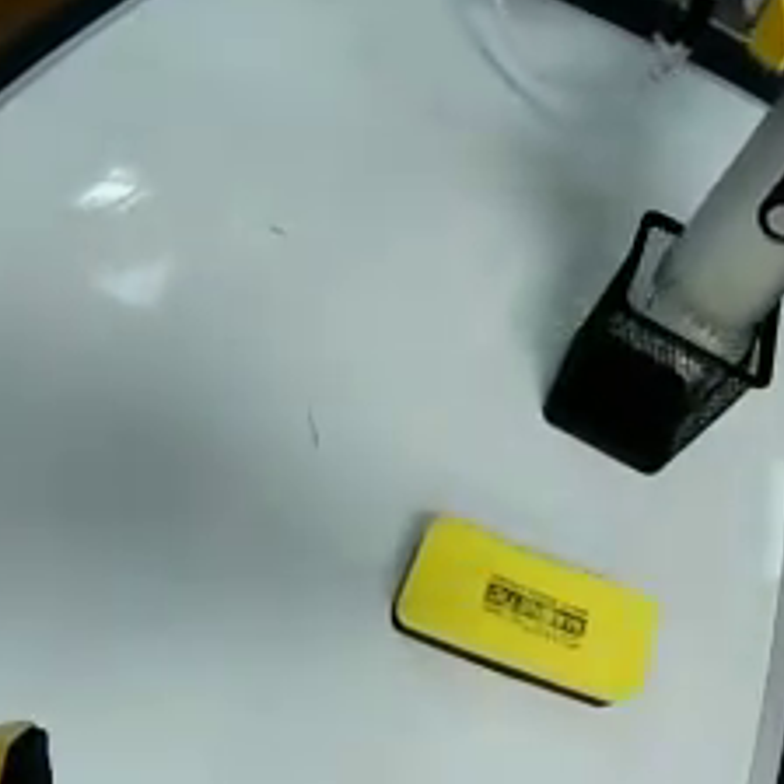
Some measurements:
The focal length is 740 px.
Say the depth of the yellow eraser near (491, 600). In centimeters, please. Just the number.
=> 30.0
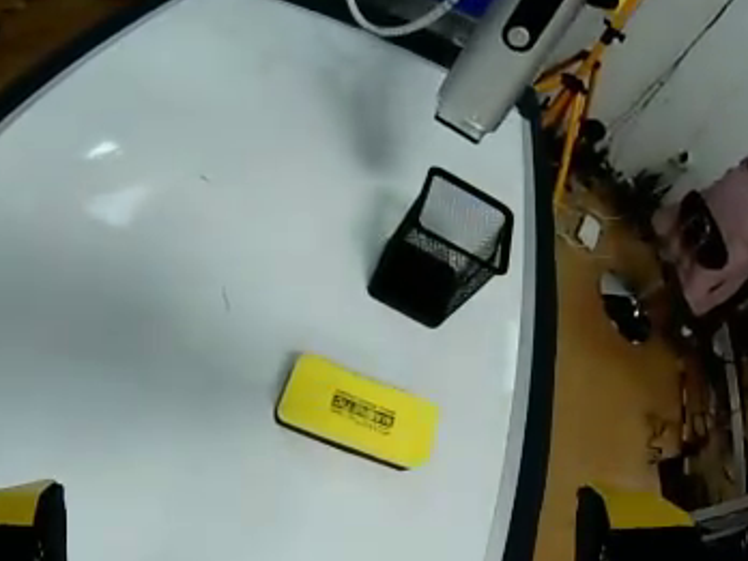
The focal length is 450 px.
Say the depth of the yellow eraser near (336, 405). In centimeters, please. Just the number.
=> 30.0
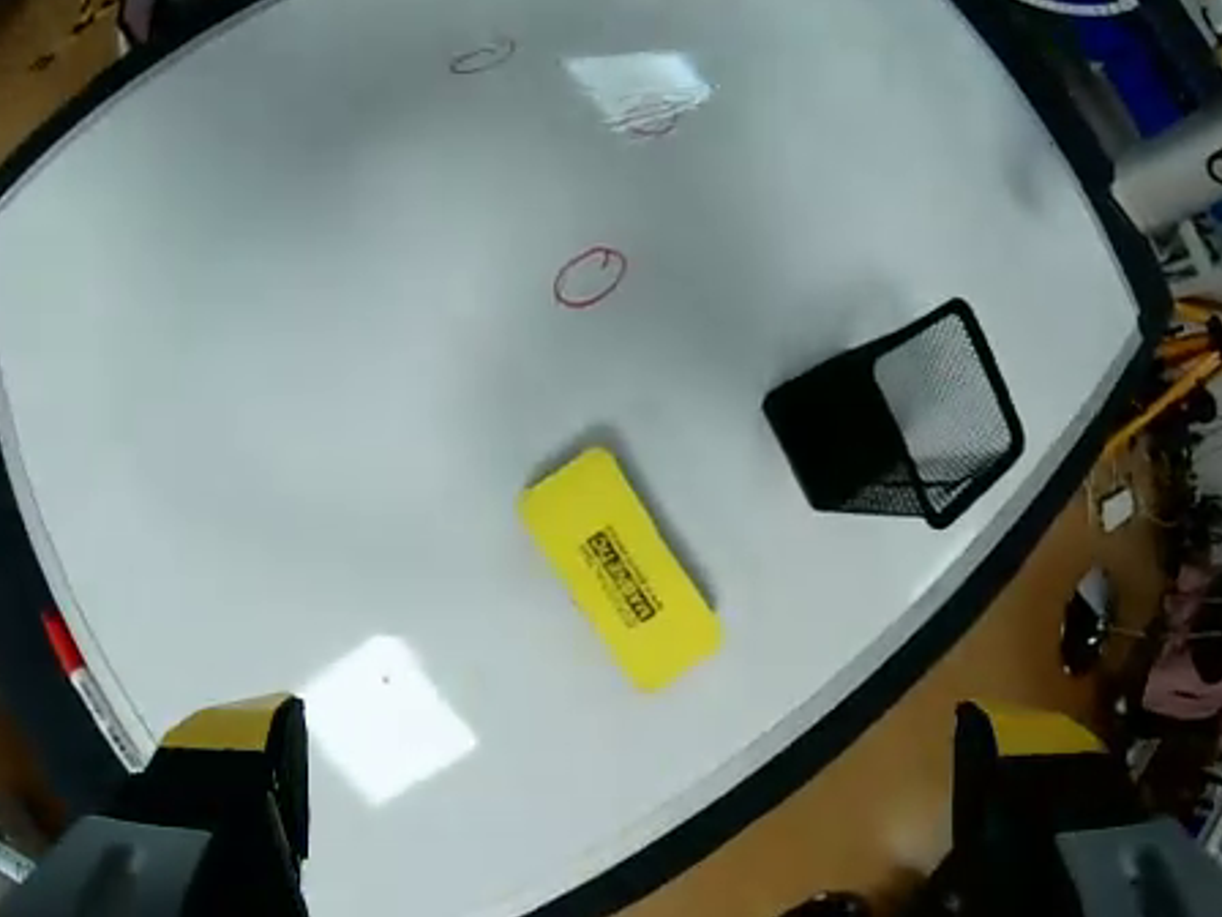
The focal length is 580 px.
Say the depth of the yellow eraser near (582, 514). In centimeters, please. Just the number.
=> 25.0
